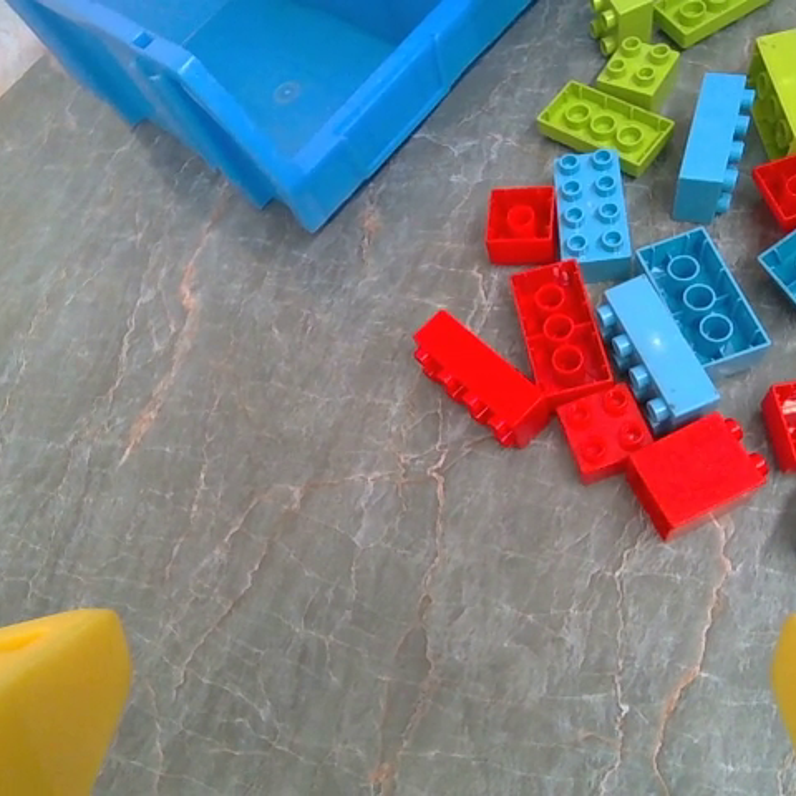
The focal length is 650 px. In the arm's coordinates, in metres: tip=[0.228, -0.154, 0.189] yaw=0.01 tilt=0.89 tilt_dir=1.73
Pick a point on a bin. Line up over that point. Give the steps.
Bin: pixel (299, 85)
Spot straight below the gripper: (540, 672)
Error right in the picture ≈ -0.127 m
Error up in the picture ≈ 0.347 m
Picture right, in the arm's axes = (cos(yaw), sin(yaw)) = (cos(0.01), sin(0.01)) = (1.000, 0.010)
Picture up, in the arm's axes = (-sin(yaw), cos(yaw)) = (-0.010, 1.000)
Move = error right × picture right + error up × picture up = -0.127 × (1.000, 0.010) + 0.347 × (-0.010, 1.000) = (-0.130, 0.346) m
Goal = tip + move = (0.228, -0.154) + (-0.130, 0.346) = (0.098, 0.192) m
Length of the move = √((-0.130)² + 0.346²) = 0.370 m
Lined up before moving (within 0.02 m)? 0.370 ≥ 0.02, so no
